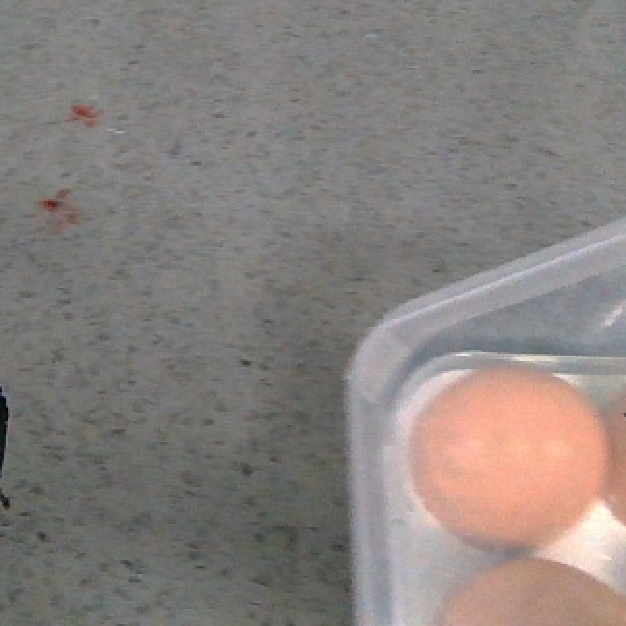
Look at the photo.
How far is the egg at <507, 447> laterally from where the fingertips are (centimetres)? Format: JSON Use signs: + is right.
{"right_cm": 5.0}

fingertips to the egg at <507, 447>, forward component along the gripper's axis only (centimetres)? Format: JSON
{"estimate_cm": 5.1}

